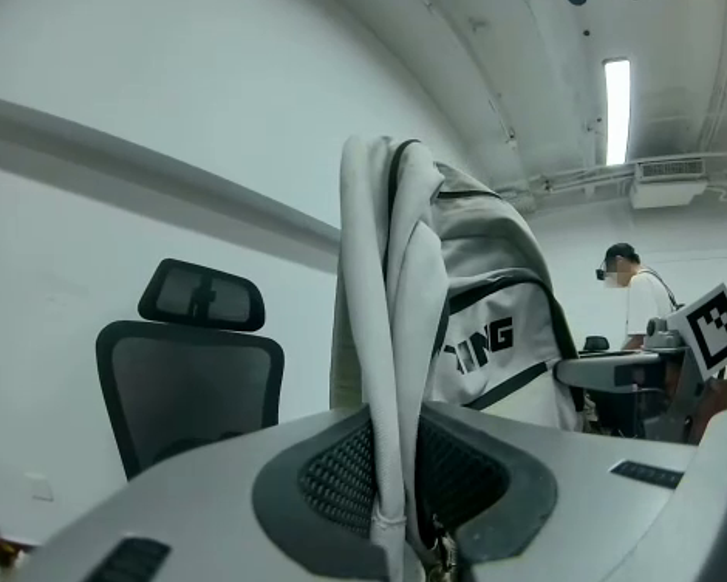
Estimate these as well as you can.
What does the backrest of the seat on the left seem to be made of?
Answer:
Dark mesh in a plastic frame
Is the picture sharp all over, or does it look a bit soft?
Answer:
It looks a bit soft and hazy, with muted colours.
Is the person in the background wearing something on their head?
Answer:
Yes, the person is wearing a dark cap.
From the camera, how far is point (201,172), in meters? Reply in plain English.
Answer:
Somewhere near 0.58m.
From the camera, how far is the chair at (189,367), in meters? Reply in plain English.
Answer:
Its depth is about 0.52m.
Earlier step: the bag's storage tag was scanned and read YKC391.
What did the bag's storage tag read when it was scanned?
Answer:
YKC391
